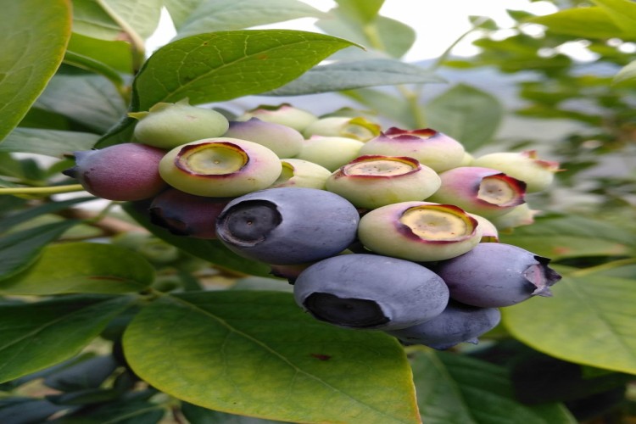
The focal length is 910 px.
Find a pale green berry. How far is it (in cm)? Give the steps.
Position in the image: (220, 167)
Edges: (159, 168), (281, 166)
Size in the image = √((281 − 159)² + (168 − 166)²) = 122 px
Real size ≈ 1.4 cm
Distance = focal length × real size ÷ size in the image = 910 × 1.4 ÷ 122 = 10.4 cm
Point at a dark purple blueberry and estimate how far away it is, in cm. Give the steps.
Position in the image: (370, 291)
Edges: (293, 287), (448, 296)
Size in the image = √((448 − 293)² + (296 − 287)²) = 155 px
Real size ≈ 1.7 cm
Distance = focal length × real size ÷ size in the image = 910 × 1.7 ÷ 155 = 10.0 cm
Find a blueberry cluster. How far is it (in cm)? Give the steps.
Position in the image: (339, 212)
Edges: (75, 154), (556, 273)
Size in the image = √((556 − 75)² + (273 − 154)²) = 496 px
Real size ≈ 5.8 cm
Distance = focal length × real size ÷ size in the image = 910 × 5.8 ÷ 496 = 10.6 cm
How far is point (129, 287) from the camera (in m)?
0.144
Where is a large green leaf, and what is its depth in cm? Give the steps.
Position in the image: (230, 65)
Edges: (133, 86), (352, 43)
Size in the image = √((352 − 133)² + (86 − 43)²) = 223 px
Real size ≈ 3.0 cm
Distance = focal length × real size ÷ size in the image = 910 × 3.0 ÷ 223 = 12.2 cm
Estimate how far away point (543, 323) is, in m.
0.135
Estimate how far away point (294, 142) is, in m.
0.119
